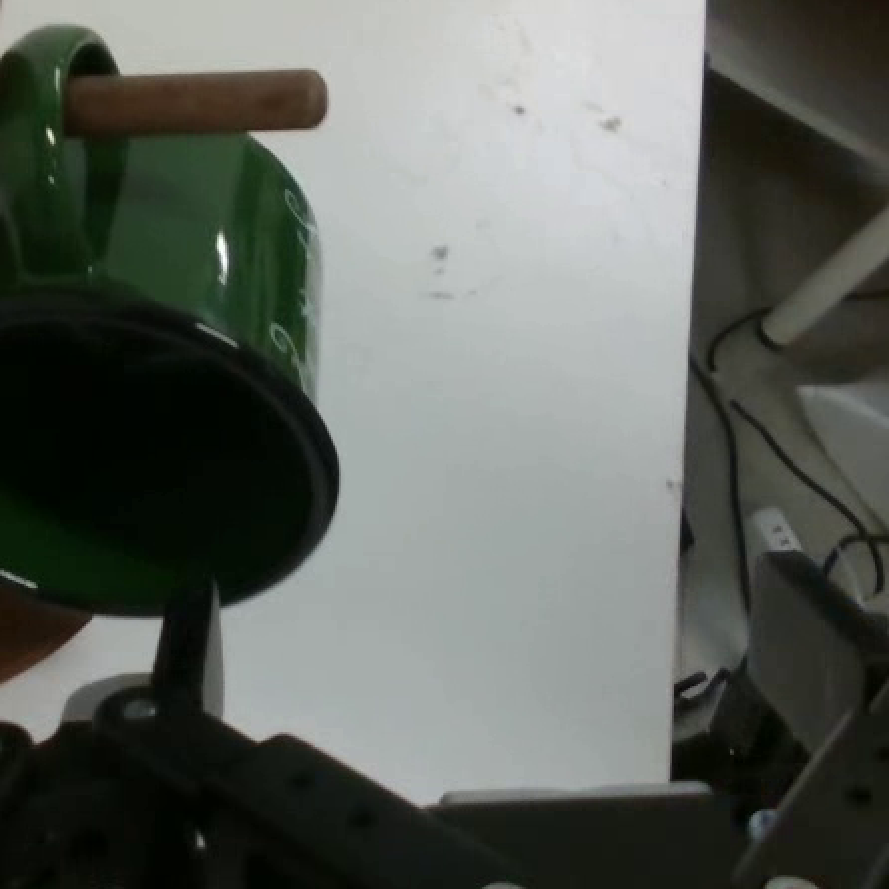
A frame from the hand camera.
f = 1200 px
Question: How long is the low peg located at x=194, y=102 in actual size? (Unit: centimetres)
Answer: approx. 4.5 cm

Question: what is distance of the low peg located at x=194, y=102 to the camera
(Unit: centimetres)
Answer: approx. 20.4 cm

